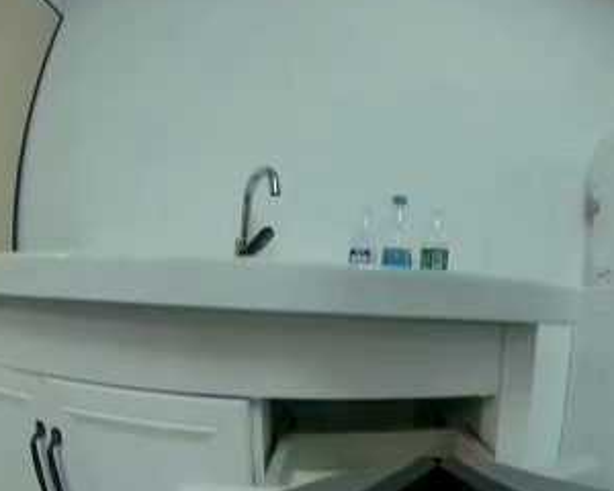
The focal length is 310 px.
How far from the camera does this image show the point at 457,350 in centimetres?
29.5

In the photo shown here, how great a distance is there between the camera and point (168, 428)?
0.326 m

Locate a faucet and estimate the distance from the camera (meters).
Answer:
(254, 244), 0.700 meters

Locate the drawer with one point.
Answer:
(369, 438)

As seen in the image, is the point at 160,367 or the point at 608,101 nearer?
the point at 160,367

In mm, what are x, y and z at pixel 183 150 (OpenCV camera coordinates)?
(-337, -255, 880)

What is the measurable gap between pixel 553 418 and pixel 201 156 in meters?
1.250

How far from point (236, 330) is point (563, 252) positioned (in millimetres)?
888

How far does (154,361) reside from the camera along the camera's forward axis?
33.5 centimetres

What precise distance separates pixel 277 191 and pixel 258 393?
1.469ft

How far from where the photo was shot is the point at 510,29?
0.844 metres

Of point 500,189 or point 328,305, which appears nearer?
point 328,305

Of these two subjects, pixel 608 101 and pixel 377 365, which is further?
pixel 608 101

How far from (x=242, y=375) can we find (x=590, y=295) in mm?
868

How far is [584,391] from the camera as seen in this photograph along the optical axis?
1.757ft

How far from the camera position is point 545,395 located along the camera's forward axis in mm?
627

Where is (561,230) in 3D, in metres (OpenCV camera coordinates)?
(0.726, -0.078, 0.703)

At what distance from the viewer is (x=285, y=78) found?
88.0cm

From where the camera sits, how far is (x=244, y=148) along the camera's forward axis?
0.856m
